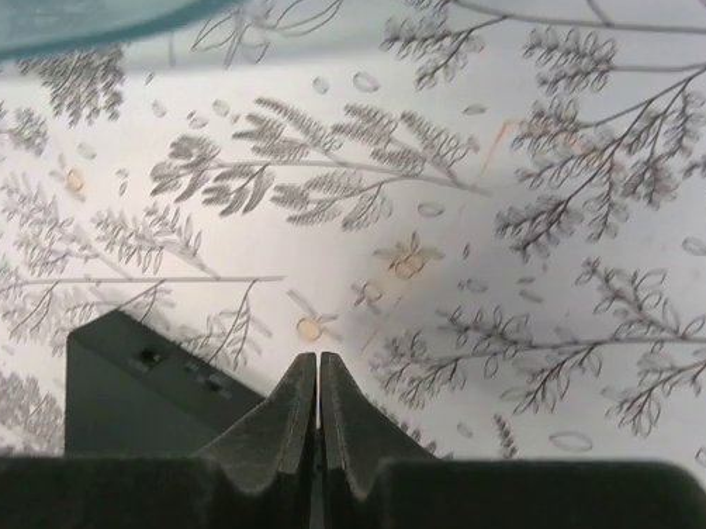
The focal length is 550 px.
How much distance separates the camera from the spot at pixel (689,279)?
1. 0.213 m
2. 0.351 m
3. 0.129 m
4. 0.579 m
3.
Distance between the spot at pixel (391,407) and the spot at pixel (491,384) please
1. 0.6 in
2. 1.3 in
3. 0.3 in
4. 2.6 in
2.
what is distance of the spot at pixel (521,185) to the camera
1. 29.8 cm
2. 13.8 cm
2.
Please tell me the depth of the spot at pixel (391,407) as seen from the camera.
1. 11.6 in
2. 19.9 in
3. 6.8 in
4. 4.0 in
3.
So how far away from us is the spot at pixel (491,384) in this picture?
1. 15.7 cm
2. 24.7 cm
1.
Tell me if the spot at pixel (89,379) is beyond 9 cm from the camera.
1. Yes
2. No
1.
